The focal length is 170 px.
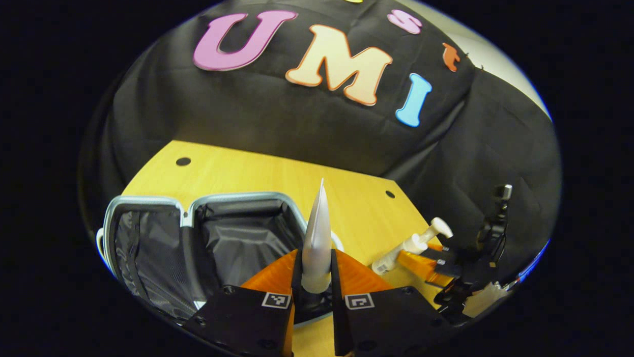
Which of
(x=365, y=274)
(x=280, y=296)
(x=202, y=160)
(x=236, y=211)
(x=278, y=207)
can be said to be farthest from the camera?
(x=202, y=160)

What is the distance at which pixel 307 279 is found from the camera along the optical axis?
0.360 ft

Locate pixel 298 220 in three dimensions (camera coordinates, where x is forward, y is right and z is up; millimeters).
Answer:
(320, -37, -98)

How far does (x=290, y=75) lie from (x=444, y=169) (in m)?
0.838

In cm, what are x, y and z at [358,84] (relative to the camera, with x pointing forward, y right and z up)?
(46.2, 14.2, 36.8)

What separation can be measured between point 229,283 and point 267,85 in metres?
0.578

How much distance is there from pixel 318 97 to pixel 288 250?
20.00 inches

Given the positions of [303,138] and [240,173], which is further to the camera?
[303,138]

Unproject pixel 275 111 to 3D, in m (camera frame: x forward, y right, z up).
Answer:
(0.479, -0.136, 0.249)

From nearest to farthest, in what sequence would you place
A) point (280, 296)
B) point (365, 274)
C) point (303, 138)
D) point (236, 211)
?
point (280, 296), point (365, 274), point (236, 211), point (303, 138)

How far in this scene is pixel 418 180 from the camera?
76.6 centimetres

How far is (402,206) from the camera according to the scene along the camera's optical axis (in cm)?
65.1

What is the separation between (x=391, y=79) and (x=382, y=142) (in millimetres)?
313

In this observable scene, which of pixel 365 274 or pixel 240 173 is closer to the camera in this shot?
pixel 365 274

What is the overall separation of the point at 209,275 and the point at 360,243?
371 mm

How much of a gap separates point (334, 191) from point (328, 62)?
50.2cm

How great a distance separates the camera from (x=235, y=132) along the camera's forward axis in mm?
498

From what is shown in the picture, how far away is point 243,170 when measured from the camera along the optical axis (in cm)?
48.6

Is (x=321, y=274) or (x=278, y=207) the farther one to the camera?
(x=278, y=207)

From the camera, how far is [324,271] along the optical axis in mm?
105

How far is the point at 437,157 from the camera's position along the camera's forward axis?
27.49 inches

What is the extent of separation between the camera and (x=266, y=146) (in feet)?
1.857

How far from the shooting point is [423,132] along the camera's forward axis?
653mm
